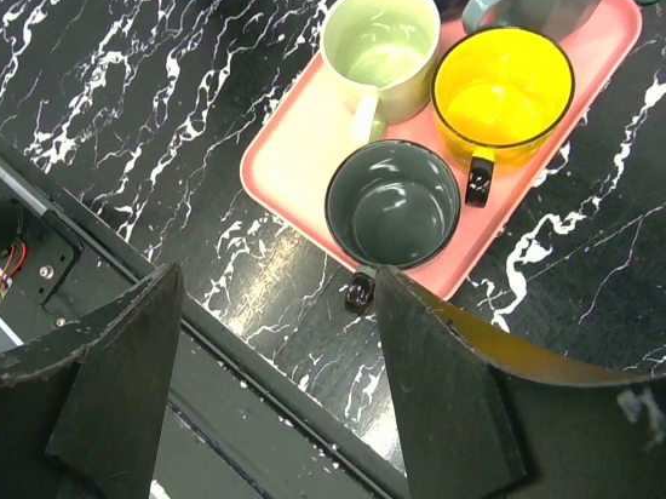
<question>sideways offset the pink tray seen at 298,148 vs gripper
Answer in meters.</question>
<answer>right 0.017 meters</answer>
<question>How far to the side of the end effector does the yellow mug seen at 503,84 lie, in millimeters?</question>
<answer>right 175 millimeters</answer>
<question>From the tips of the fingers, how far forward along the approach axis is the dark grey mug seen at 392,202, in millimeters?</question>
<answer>about 174 millimeters</answer>
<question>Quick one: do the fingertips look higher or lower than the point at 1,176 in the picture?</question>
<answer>lower</answer>
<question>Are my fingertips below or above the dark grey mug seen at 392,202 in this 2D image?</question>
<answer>below</answer>
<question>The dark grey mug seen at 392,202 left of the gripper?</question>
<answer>no</answer>
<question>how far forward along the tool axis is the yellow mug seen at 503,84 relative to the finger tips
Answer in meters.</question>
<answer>about 0.234 meters</answer>
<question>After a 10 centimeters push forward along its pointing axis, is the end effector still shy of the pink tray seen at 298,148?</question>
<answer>yes</answer>
